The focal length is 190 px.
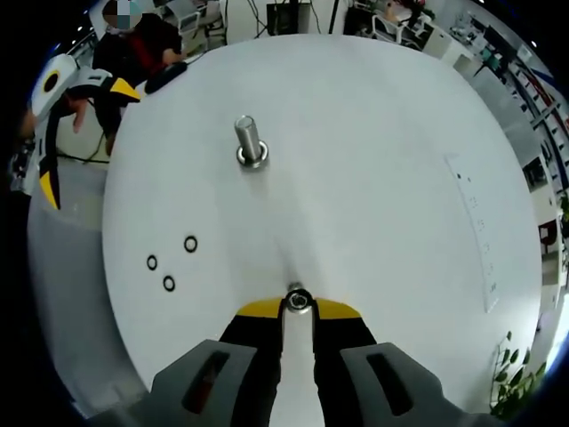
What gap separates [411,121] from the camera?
238 mm

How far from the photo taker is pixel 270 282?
17.8 centimetres

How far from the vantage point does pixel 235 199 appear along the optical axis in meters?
0.198

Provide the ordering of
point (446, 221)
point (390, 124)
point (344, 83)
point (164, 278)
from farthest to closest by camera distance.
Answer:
point (344, 83) → point (390, 124) → point (446, 221) → point (164, 278)

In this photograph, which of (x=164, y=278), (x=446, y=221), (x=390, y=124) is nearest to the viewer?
(x=164, y=278)

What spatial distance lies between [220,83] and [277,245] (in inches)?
11.46

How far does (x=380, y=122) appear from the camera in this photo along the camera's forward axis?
0.232 m

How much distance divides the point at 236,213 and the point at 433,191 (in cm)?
25.7

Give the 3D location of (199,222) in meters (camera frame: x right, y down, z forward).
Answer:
(-0.101, 0.006, 0.191)

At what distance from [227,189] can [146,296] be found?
17.1 cm

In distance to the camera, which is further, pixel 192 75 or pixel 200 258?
pixel 192 75

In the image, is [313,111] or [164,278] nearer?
[164,278]

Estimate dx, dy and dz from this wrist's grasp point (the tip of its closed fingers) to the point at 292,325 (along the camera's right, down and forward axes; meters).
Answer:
(-0.003, 0.045, 0.041)

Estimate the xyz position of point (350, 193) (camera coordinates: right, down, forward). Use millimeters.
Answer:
(67, -27, 202)

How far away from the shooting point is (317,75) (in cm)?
25.7

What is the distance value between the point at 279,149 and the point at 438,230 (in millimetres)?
231

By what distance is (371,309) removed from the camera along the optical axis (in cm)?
17.1

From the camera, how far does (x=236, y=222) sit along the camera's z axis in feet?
0.630

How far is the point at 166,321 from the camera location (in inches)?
6.34

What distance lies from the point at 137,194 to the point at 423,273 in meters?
0.389

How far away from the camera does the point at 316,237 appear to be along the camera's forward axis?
189 mm

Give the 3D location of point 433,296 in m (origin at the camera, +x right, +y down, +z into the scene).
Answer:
(0.179, 0.099, 0.172)

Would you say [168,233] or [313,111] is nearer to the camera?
[168,233]

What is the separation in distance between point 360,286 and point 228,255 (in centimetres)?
14.0

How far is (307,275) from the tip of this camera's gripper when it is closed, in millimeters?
56

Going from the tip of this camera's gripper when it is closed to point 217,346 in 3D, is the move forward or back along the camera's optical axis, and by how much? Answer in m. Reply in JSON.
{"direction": "back", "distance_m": 0.073}

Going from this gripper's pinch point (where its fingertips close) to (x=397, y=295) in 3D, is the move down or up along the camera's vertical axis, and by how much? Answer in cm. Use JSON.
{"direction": "down", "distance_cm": 2.5}
